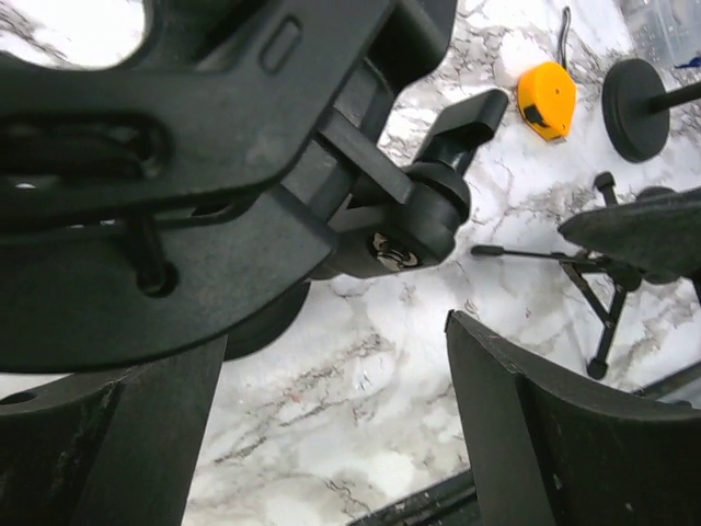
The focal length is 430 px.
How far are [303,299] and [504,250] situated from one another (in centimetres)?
16.9

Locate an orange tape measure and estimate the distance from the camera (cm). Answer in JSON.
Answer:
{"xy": [547, 96], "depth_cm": 36.2}

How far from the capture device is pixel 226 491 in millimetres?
239

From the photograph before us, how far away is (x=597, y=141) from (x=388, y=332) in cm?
31.2

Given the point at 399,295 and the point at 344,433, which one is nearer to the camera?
the point at 344,433

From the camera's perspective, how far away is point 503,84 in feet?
1.191

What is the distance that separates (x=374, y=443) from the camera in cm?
28.8

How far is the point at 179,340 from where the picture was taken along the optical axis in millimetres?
67

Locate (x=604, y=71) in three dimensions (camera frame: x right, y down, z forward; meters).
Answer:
(0.260, -0.204, 0.441)

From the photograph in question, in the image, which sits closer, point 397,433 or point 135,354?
point 135,354

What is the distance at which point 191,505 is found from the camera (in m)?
0.229

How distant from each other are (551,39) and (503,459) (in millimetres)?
425

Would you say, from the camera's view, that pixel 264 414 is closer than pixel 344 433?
Yes

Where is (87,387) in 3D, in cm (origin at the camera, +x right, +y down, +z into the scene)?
(-5.2, 2.3, 8.3)

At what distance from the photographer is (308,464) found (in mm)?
264

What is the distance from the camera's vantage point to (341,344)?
0.278 metres

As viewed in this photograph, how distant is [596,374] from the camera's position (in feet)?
1.323

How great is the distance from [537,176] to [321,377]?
26.2cm
